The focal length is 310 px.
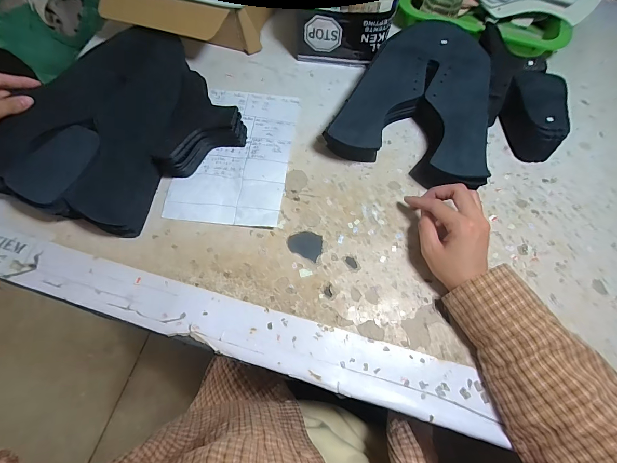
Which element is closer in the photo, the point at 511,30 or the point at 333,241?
the point at 333,241

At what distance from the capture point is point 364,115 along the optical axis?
1.293ft

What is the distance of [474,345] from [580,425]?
97 millimetres

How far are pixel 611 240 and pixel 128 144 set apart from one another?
0.60 metres

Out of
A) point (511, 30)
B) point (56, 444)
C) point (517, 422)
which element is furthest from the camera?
point (56, 444)

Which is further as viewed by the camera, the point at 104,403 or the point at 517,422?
the point at 104,403

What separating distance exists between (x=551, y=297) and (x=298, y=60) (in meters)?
0.47

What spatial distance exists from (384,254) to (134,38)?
0.46m

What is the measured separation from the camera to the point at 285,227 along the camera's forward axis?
39.0 cm

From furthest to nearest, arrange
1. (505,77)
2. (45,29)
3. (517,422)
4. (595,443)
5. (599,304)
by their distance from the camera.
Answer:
(45,29) → (505,77) → (599,304) → (517,422) → (595,443)

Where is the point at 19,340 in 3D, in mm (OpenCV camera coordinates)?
(-1068, 403, 1165)

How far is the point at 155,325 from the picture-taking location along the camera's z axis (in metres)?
0.34

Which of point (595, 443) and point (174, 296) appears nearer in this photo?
point (595, 443)

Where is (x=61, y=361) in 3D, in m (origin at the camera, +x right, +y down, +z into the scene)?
(-0.898, 0.472, 1.142)

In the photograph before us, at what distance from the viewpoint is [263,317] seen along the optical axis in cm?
35.2

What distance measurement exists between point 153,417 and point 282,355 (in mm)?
1020

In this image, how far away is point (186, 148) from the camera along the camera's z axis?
390mm

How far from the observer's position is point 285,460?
0.24 meters

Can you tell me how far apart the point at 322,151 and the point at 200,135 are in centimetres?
16.0

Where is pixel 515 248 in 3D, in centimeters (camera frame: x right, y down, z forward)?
(25.2, 2.1, 38.3)

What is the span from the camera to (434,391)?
32.7 cm

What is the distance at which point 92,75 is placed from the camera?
0.42 m

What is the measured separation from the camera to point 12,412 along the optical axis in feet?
3.62
